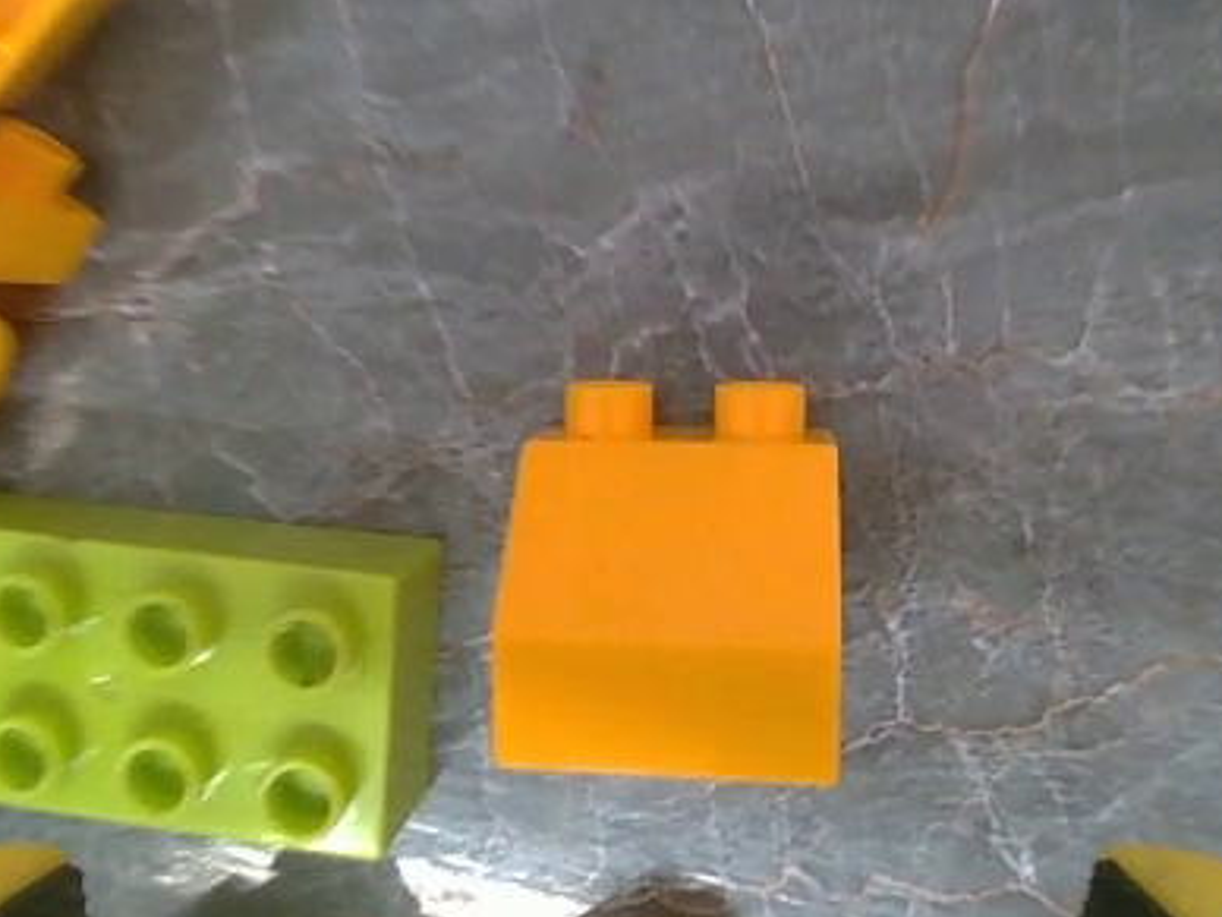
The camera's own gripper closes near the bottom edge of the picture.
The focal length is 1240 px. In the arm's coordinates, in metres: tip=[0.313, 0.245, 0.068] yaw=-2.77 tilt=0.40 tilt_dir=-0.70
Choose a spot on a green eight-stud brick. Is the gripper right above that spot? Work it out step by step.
Green eight-stud brick: at (140, 669)
Where the gripper would land: (623, 803)
Gap right in the picture ≈ -0.053 m
Gap up in the picture ≈ 0.007 m
Picture right, in the arm's axes = (cos(yaw), sin(yaw)) = (cos(-2.77), sin(-2.77)) = (-0.932, -0.363)
Picture up, in the arm's axes = (-sin(yaw), cos(yaw)) = (0.363, -0.932)
Move = gap right · picture right + gap up · picture up = -0.053 · (-0.932, -0.363) + 0.007 · (0.363, -0.932) = (0.052, 0.013) m
Goal = tip + move = (0.313, 0.245) + (0.052, 0.013) = (0.365, 0.258) m
Length of the move = √(0.052² + 0.013²) = 0.054 m
Lined up (within 0.02 m)? 0.054 ≥ 0.02, so no
